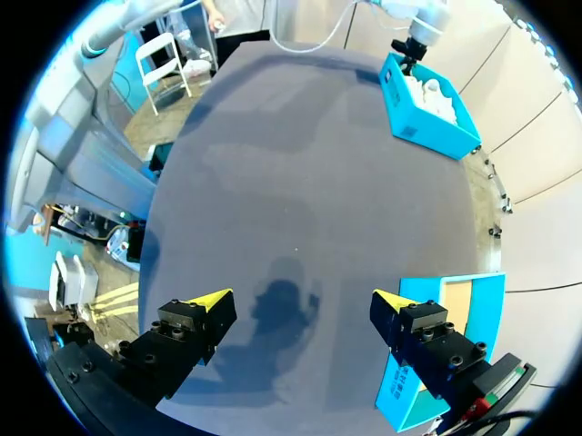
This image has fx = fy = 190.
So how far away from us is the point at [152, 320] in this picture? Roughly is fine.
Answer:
Approx. 321 mm.
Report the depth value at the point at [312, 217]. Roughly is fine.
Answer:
Approx. 414 mm.
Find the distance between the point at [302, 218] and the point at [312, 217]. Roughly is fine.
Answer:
Approx. 22 mm.
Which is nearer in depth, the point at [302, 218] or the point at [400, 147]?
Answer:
The point at [302, 218].
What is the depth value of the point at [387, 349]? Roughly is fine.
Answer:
Approx. 353 mm.
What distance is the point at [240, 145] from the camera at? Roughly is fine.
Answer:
Approx. 444 mm.
